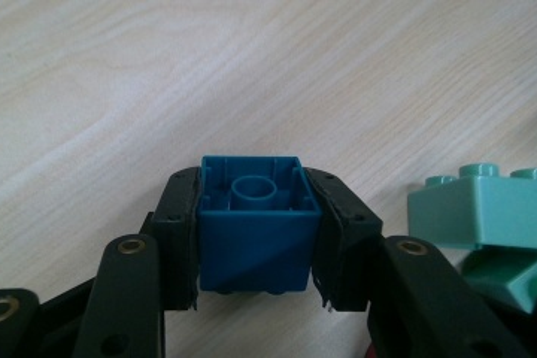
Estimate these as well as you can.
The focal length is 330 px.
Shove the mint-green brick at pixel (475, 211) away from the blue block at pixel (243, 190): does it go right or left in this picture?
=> right
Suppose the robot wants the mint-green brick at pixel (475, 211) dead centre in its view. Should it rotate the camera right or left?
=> right
